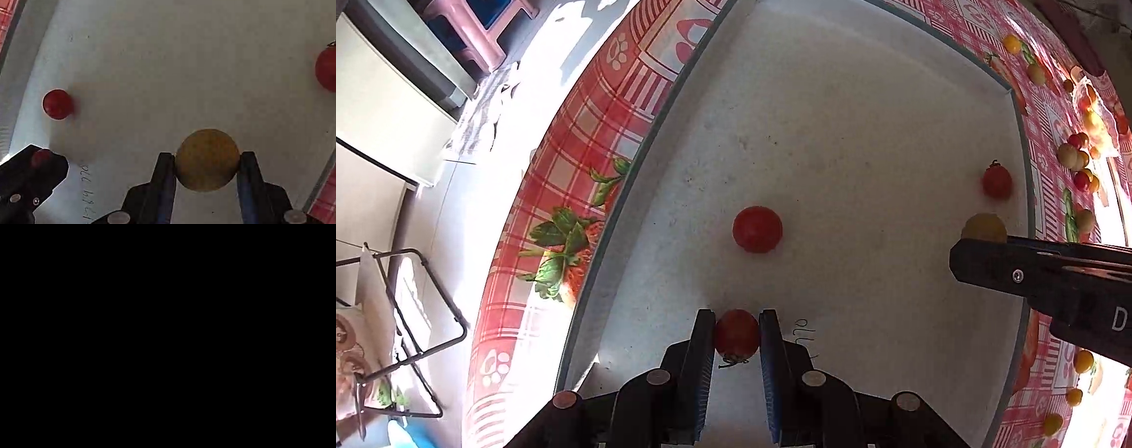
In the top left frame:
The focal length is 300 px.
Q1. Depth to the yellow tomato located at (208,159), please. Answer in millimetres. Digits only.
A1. 109

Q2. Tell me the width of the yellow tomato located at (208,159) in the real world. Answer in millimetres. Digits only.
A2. 25

